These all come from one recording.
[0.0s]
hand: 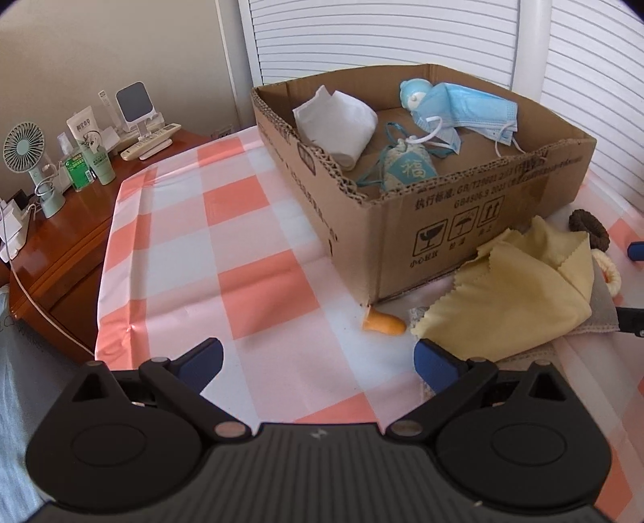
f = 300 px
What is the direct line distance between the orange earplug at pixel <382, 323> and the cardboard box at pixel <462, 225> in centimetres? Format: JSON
{"value_cm": 7.0}
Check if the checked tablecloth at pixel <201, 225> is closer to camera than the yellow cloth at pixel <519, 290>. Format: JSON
{"value": false}
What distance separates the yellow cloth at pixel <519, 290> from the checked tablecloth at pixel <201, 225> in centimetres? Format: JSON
{"value_cm": 24.1}
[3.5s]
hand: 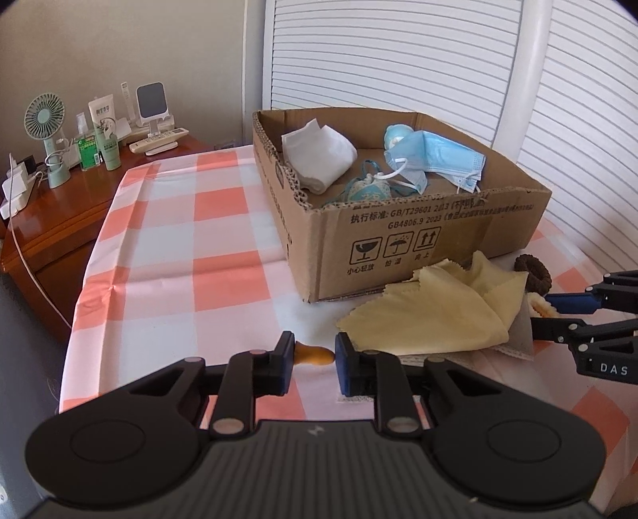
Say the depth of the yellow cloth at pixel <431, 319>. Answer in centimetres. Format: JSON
{"value_cm": 17.7}
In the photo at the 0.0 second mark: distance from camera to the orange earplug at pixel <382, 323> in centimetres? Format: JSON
{"value_cm": 15.7}
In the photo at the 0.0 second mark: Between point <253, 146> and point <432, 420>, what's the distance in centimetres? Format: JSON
{"value_cm": 33.7}
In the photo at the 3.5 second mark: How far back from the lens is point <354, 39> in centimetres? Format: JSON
{"value_cm": 54.7}
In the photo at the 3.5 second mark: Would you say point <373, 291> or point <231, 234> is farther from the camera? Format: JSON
{"value": "point <231, 234>"}
